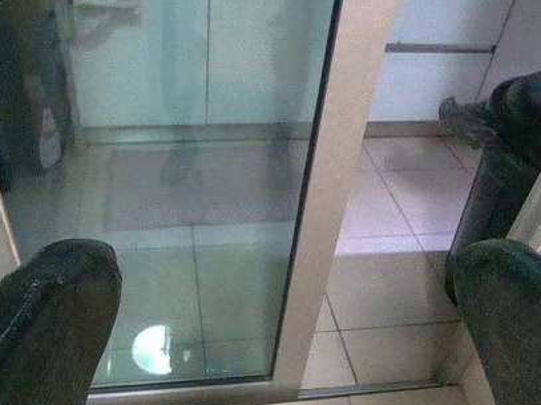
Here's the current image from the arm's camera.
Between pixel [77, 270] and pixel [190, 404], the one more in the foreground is pixel [77, 270].
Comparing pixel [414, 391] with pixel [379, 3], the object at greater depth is pixel [414, 391].
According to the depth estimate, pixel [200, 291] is 78.0 centimeters from the camera.
